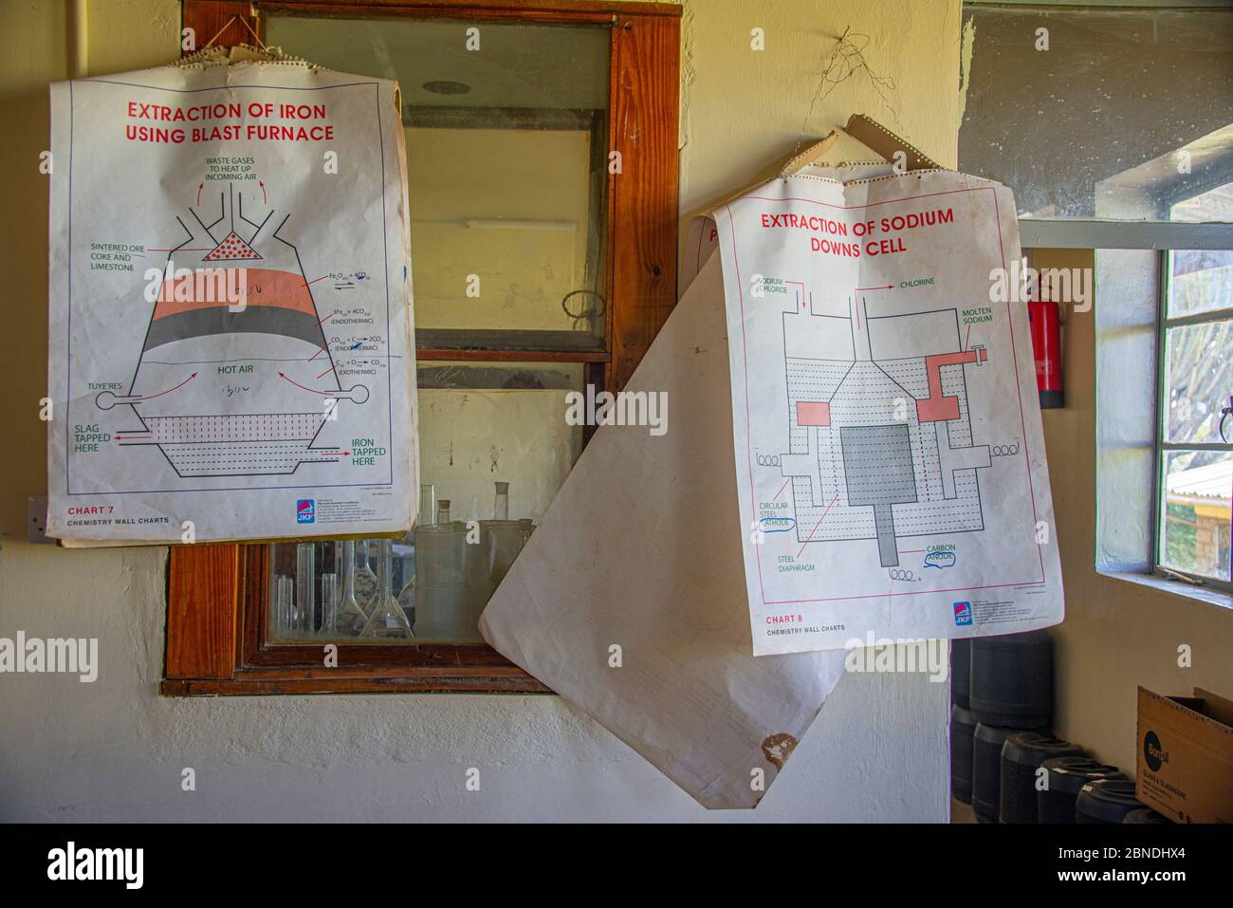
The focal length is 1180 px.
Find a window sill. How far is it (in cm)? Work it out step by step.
Position in the image: (352, 682)
Edge pixels: (159, 686), (541, 682)
Size in the image = √((541 - 159)² + (686 - 682)²) = 382 px
Real size ≈ 63.5 cm
Distance = focal length · real size / size in the image = 1180 · 63.5 / 382 = 196.2 cm
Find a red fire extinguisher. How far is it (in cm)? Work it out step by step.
Position in the image: (1047, 349)
Edge pixels: (1039, 284), (1052, 406)
Size in the image = √((1052 - 1039)² + (406 - 284)²) = 123 px
Real size ≈ 40.3 cm
Distance = focal length · real size / size in the image = 1180 · 40.3 / 123 = 386.6 cm
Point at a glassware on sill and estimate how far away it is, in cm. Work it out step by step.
Position in the image: (443, 582)
Edge pixels: (442, 639), (444, 523)
Size in the image = √((444 - 442)² + (639 - 523)²) = 116 px
Real size ≈ 19.9 cm
Distance = focal length · real size / size in the image = 1180 · 19.9 / 116 = 202.4 cm
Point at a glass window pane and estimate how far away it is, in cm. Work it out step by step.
Position in the image: (493, 172)
Edge pixels: (432, 21), (565, 349)
Size in the image = √((565 - 432)² + (349 - 21)²) = 354 px
Real size ≈ 60.2 cm
Distance = focal length · real size / size in the image = 1180 · 60.2 / 354 = 200.7 cm
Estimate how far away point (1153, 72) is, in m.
2.532
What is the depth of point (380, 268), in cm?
189.3
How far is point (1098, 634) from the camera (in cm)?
368.4
